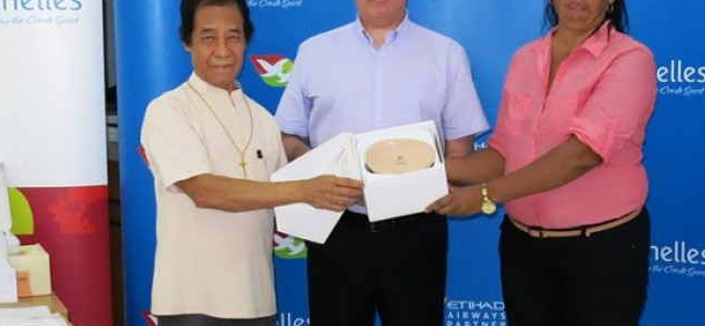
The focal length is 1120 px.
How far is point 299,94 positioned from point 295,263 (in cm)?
78

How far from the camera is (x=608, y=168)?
2858 mm

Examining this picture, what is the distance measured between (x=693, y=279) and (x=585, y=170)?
105cm

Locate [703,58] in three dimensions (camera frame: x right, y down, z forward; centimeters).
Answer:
(108, -32, 352)

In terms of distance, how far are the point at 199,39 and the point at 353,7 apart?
96 cm

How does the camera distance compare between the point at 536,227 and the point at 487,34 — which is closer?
the point at 536,227

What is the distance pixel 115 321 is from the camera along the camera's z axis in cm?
541

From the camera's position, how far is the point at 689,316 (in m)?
3.65

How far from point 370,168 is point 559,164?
1.52ft

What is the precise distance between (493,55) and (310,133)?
84 cm

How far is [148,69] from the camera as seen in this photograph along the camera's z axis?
3.49m

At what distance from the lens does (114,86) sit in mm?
5192

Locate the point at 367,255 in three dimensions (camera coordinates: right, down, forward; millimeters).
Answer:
(40, 246, 2969)

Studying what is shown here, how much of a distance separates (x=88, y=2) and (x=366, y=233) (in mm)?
1273

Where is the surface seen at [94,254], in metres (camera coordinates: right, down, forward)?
(-0.86, 0.30, 3.66)

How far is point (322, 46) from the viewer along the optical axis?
311cm

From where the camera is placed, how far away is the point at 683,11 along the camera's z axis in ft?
11.6

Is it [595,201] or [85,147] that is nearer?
[595,201]

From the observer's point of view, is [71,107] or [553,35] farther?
[71,107]

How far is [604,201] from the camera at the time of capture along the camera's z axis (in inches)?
112

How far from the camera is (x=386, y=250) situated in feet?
9.71
